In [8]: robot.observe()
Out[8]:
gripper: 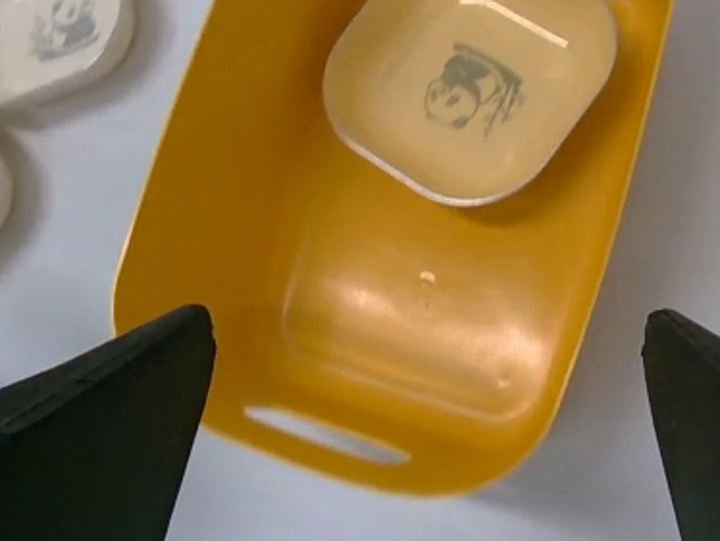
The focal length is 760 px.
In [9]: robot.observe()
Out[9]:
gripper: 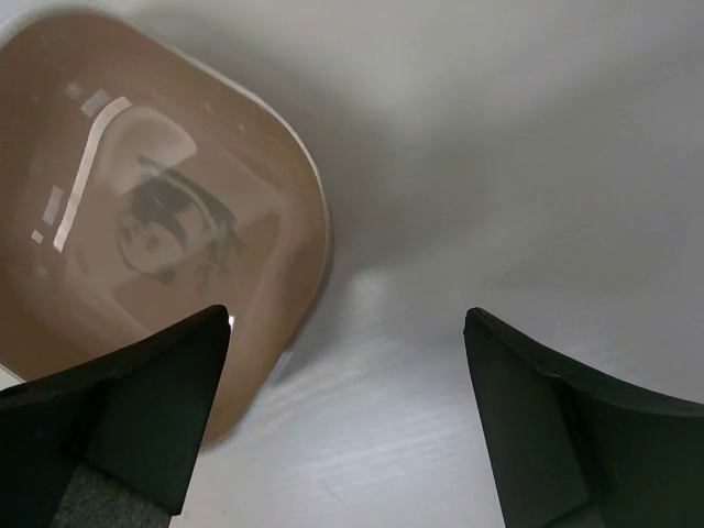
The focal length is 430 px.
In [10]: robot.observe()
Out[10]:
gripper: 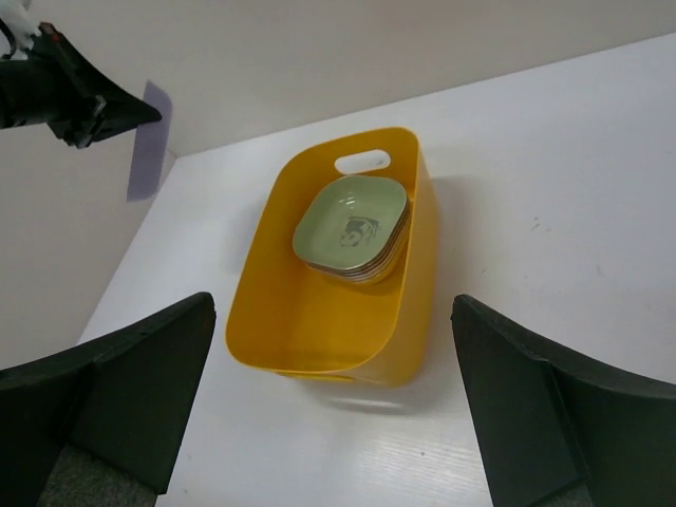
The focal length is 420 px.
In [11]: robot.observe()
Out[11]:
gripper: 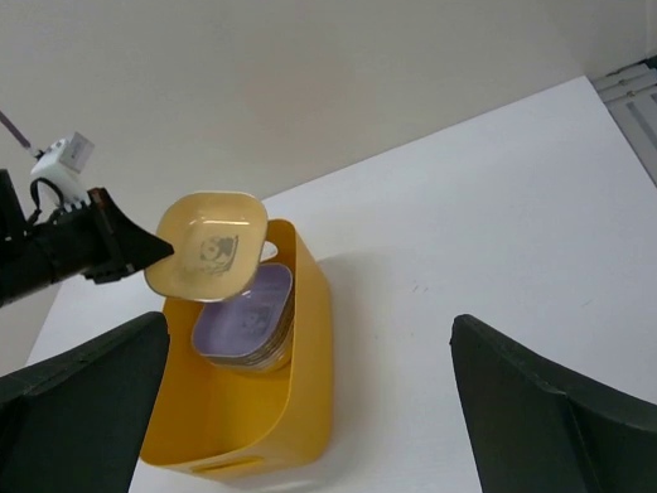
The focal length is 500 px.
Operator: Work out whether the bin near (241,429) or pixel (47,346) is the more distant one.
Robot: pixel (47,346)
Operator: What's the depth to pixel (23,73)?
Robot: about 28.8 inches
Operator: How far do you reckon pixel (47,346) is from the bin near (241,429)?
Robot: about 22.4 inches
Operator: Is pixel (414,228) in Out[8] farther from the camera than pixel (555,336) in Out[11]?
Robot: no
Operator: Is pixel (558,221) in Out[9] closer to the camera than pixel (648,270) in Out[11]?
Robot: yes
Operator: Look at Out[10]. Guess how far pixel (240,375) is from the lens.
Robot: about 22.0 inches
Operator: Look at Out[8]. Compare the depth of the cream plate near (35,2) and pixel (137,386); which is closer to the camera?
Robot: pixel (137,386)
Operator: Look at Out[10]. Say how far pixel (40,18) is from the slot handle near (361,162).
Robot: about 25.7 inches
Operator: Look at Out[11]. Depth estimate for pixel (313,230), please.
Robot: about 31.3 inches
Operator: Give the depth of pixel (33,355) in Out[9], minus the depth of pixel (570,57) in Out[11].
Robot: -21.0 inches
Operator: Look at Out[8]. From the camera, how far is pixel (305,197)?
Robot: about 17.6 inches
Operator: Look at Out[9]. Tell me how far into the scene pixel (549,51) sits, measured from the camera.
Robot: about 5.6 inches
